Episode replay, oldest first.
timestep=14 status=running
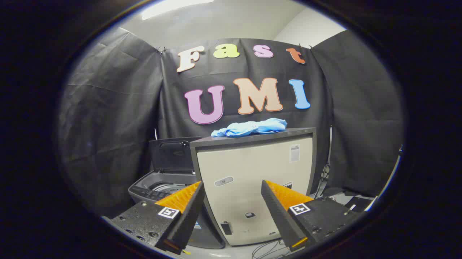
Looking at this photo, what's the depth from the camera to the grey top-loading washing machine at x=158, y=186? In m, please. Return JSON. {"result_m": 0.567}
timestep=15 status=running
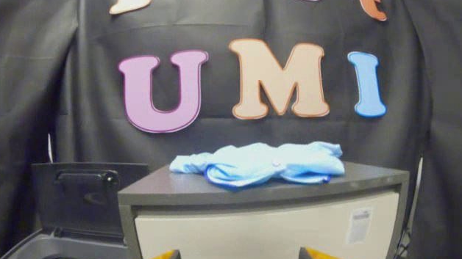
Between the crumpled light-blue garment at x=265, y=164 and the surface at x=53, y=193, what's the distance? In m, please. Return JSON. {"result_m": 0.583}
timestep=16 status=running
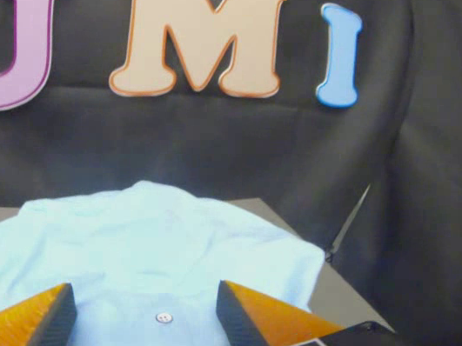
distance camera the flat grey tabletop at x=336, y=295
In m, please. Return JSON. {"result_m": 0.238}
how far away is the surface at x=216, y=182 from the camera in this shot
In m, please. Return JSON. {"result_m": 0.615}
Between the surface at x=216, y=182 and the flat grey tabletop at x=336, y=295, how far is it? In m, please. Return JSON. {"result_m": 0.416}
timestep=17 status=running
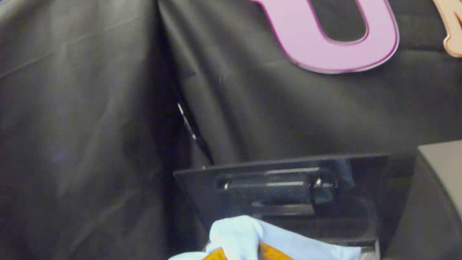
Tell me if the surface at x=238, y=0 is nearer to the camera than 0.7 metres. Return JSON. {"result": true}
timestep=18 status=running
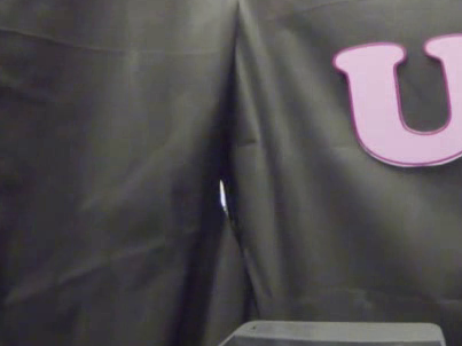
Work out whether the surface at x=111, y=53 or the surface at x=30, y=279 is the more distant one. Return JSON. {"result": "surface at x=111, y=53"}
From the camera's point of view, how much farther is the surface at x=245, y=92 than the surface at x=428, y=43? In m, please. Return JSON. {"result_m": 0.144}
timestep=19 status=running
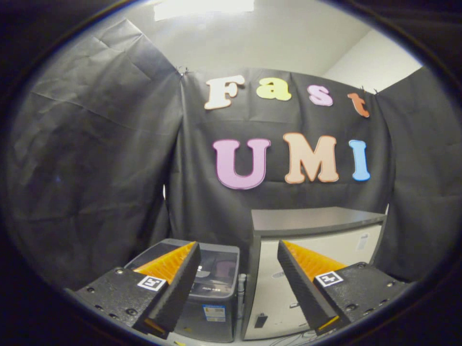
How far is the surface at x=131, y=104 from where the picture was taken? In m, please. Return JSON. {"result_m": 0.514}
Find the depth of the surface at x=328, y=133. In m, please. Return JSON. {"result_m": 0.738}
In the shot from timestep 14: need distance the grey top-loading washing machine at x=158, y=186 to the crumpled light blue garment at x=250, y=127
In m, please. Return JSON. {"result_m": 0.709}
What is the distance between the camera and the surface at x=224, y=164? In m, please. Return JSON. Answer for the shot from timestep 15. {"result_m": 0.279}
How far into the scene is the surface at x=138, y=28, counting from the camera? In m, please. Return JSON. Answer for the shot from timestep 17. {"result_m": 0.374}
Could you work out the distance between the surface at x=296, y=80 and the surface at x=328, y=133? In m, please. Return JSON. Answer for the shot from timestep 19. {"result_m": 0.507}
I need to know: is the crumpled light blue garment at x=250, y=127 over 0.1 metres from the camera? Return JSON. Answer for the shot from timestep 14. {"result": true}
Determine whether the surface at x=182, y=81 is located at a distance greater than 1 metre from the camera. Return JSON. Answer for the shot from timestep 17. {"result": false}
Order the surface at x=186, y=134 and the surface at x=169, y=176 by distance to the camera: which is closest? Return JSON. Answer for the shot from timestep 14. {"result": "surface at x=169, y=176"}
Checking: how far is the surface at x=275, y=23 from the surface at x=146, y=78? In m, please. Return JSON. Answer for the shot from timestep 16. {"result_m": 0.288}
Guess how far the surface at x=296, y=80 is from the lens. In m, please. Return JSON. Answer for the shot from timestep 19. {"result_m": 0.849}
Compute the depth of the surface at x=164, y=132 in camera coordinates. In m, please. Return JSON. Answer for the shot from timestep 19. {"result_m": 0.728}
